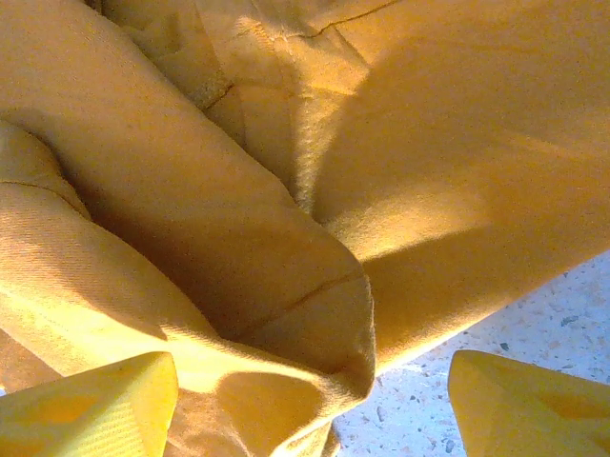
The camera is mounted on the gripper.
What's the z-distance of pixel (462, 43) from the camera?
about 4.2 in
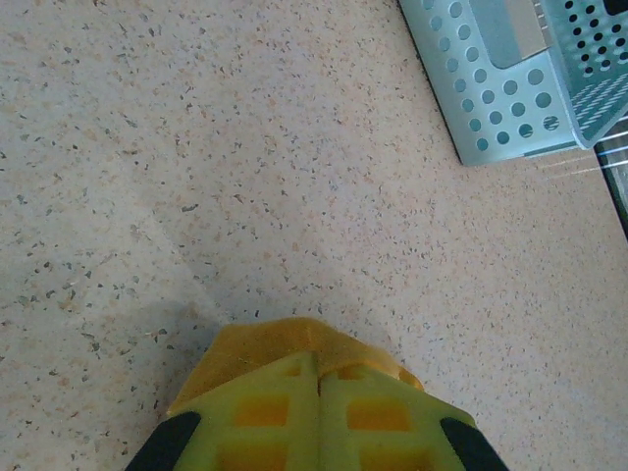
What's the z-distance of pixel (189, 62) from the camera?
about 7.0 in
